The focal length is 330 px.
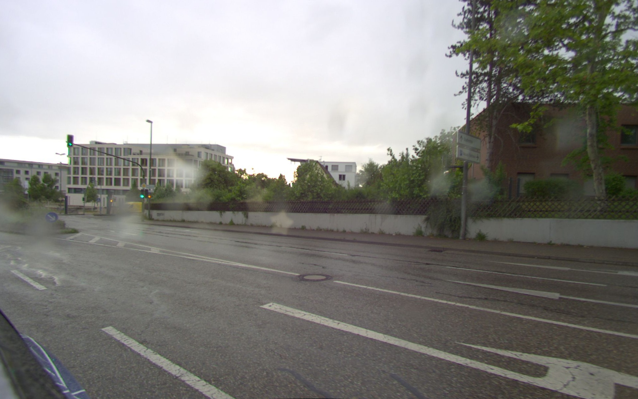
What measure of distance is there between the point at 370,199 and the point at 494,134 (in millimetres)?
10142

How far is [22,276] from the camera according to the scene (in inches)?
283

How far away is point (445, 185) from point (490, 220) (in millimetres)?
2382

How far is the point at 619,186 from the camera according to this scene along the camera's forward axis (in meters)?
15.2

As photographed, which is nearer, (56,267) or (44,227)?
(56,267)

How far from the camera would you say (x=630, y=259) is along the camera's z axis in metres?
8.73

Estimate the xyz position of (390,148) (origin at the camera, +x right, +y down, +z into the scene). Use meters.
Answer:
(3.85, -2.43, 16.65)

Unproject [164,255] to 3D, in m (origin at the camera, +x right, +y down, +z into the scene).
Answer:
(-4.50, 1.68, 9.96)

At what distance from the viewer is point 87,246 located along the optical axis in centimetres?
1280

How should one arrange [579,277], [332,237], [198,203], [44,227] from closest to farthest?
[579,277]
[332,237]
[44,227]
[198,203]

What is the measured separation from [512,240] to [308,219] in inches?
403

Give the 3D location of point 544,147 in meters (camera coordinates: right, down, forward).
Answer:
(17.21, -3.71, 24.76)

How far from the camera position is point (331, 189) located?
22.6 metres

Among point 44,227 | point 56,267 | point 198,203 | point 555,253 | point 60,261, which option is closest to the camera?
point 56,267

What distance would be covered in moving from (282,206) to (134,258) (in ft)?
37.9

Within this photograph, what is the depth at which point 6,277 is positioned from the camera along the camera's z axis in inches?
281

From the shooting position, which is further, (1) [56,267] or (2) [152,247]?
(2) [152,247]

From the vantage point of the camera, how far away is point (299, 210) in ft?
64.5

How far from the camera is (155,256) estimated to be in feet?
32.8

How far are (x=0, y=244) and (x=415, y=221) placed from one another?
58.2ft

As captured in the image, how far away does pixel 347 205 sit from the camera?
1855 centimetres

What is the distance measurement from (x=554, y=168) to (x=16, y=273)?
30.2 m
